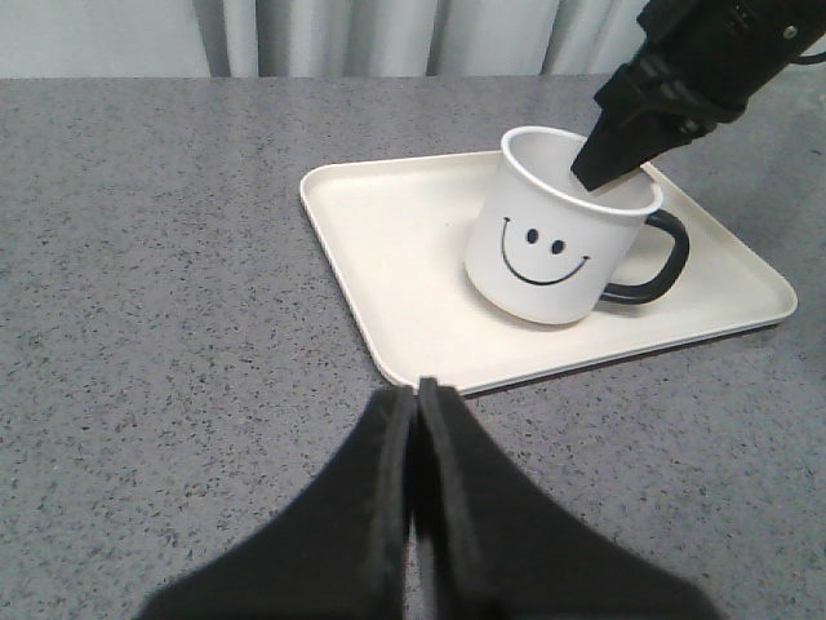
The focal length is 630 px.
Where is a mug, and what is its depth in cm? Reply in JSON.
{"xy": [549, 244], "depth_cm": 33.6}
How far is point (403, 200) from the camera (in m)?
0.461
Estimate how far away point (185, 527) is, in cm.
25.9
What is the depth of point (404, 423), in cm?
10.5
